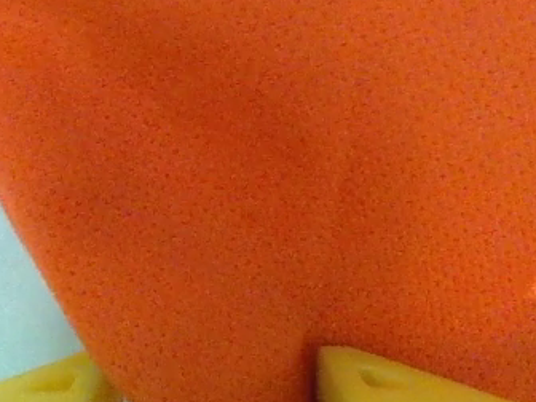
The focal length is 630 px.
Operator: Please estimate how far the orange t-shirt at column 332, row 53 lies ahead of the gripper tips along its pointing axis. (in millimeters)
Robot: approx. 12 millimeters
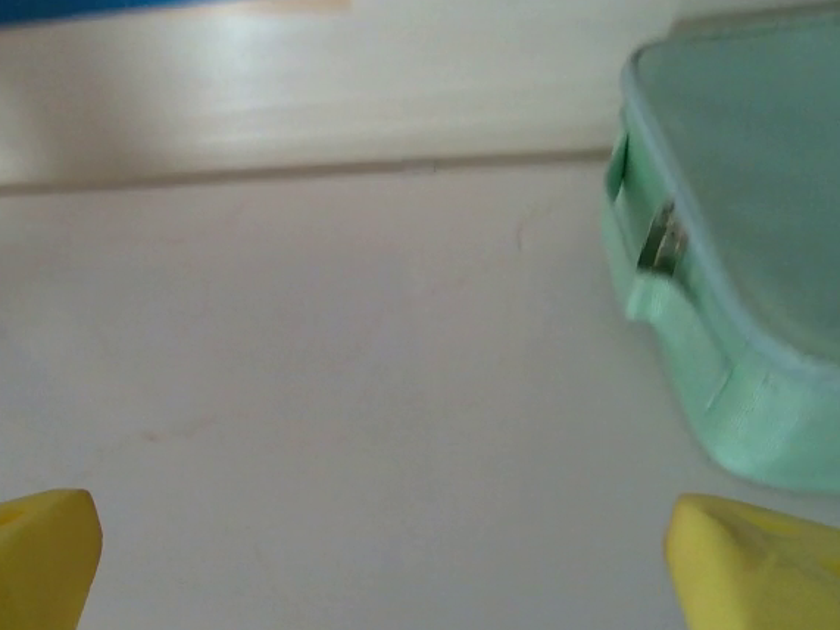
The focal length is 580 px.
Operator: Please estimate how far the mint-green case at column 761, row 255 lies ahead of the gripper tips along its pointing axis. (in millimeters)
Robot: approx. 145 millimeters
